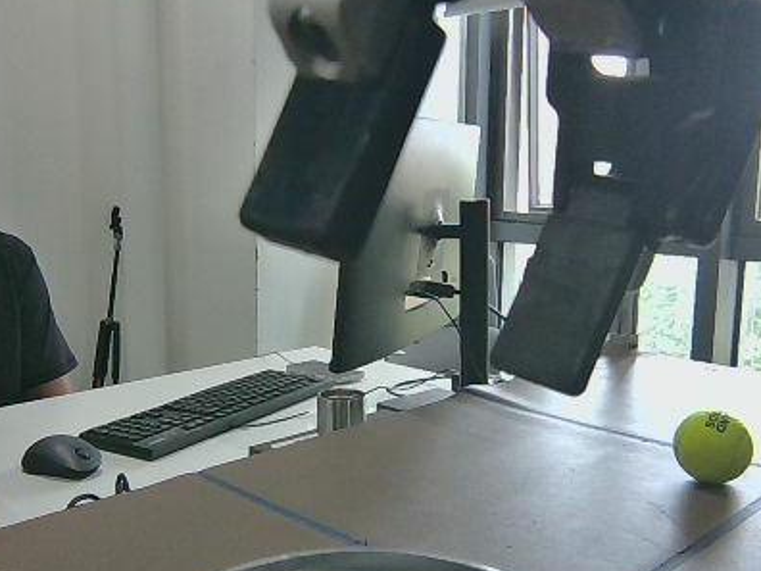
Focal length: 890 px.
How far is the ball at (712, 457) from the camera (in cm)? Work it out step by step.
Physical span: about 6.3 cm
Endpoints: (712, 412), (712, 483)
Span in the image = 483 - 412 = 71 px
Depth = focal length * physical span / span in the image = 890 * 6.3 / 71 = 79.0 cm
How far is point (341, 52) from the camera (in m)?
0.138
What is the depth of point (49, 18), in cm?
265.1
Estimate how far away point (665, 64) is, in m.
0.197
